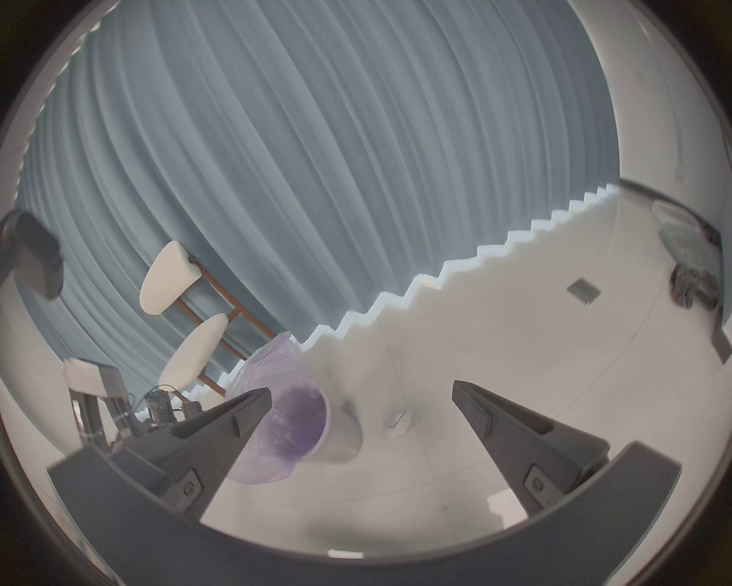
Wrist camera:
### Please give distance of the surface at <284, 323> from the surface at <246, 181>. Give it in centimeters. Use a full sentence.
The distance of the surface at <284, 323> from the surface at <246, 181> is about 64.0 cm.

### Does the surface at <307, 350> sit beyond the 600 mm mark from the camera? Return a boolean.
True

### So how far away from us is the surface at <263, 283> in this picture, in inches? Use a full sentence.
The camera is separated from the surface at <263, 283> by 32.1 in.

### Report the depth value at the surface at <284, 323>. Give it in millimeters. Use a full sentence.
The range from the camera to the surface at <284, 323> is 916 mm.

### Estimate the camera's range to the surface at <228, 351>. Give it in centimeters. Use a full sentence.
Looking through the camera, the surface at <228, 351> is about 103.9 cm away.

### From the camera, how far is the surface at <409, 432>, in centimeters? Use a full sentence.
The surface at <409, 432> appears at a camera distance of 51.6 cm.

